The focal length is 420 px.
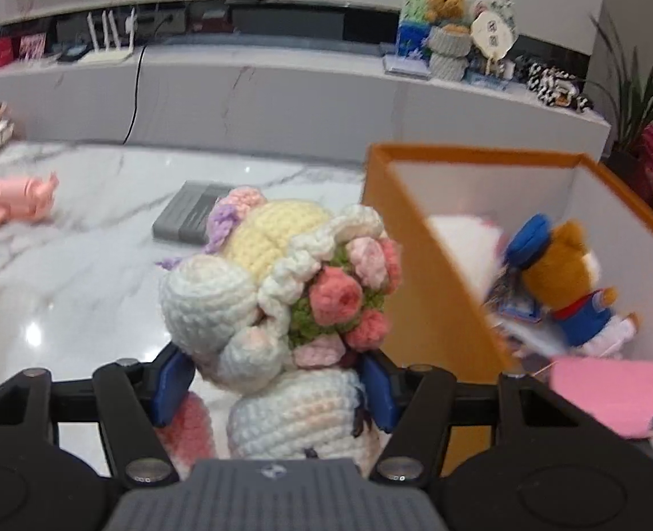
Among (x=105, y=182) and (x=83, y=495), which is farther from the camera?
(x=105, y=182)

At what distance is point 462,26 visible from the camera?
1.21m

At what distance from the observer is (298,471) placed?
57mm

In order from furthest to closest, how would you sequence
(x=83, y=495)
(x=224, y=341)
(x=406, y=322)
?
(x=406, y=322) > (x=224, y=341) > (x=83, y=495)

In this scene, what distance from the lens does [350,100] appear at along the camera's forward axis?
124.5 centimetres

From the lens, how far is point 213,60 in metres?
1.22

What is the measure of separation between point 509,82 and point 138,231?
142.4cm

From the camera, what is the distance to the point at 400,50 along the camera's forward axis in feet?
4.49

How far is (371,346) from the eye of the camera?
0.380 ft

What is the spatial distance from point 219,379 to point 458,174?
0.27 meters

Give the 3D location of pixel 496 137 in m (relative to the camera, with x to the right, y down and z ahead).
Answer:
(0.559, -0.402, 1.272)

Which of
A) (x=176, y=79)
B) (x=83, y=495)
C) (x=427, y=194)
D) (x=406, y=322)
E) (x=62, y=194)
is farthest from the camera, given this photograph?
(x=176, y=79)

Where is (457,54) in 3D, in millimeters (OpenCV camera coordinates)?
(434, -661, 1209)

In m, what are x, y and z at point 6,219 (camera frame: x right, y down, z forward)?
(-0.342, -0.046, 0.367)

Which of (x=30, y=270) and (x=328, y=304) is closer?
(x=328, y=304)

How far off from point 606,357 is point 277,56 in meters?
1.30

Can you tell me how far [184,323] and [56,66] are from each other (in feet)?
5.35

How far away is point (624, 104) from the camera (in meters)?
1.27

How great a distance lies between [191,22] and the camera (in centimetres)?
134.5

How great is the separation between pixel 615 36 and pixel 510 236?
1.52 meters

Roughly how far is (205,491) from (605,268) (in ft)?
1.21

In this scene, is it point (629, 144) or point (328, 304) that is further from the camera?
point (629, 144)

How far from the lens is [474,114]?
1.24 metres
